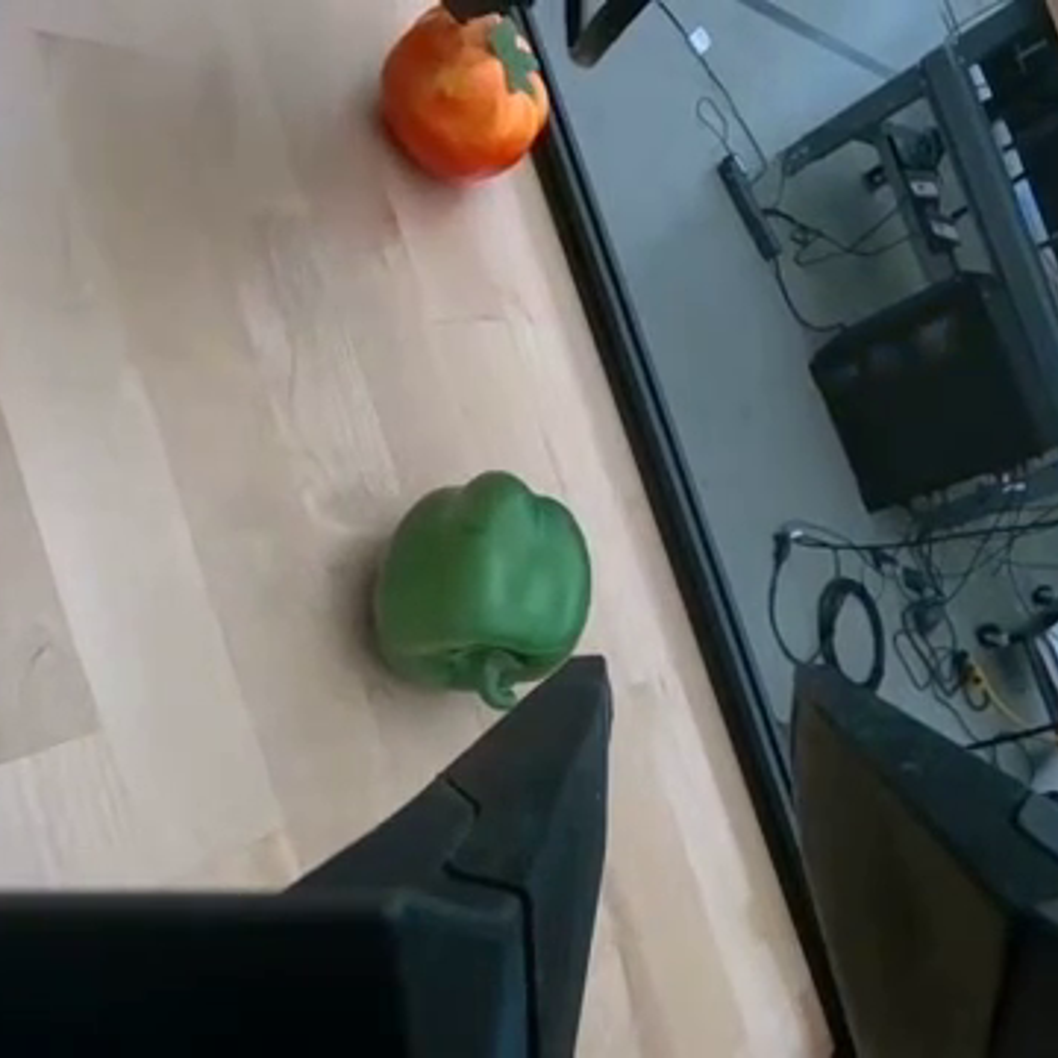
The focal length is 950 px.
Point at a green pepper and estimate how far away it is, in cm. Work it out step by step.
Location: (480, 601)
Edge pixels: (454, 688), (519, 480)
Span in the image = √((519 - 454)² + (688 - 480)²) = 218 px
Actual span ≈ 8.2 cm
Depth = focal length × actual span / span in the image = 950 × 8.2 / 218 = 35.7 cm
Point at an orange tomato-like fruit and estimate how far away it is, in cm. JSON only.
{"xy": [459, 83], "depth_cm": 43.3}
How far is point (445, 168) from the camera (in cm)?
45.8
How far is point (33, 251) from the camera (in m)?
0.321
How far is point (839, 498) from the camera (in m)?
2.452
